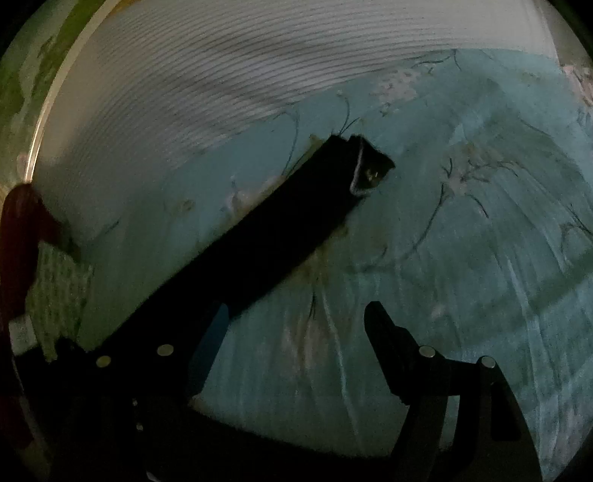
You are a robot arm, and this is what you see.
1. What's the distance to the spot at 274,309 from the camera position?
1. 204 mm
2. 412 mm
1
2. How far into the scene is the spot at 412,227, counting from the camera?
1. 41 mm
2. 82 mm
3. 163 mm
3
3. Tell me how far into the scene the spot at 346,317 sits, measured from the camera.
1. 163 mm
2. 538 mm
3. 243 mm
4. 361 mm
1
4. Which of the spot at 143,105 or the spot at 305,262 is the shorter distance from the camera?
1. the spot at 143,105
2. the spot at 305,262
2
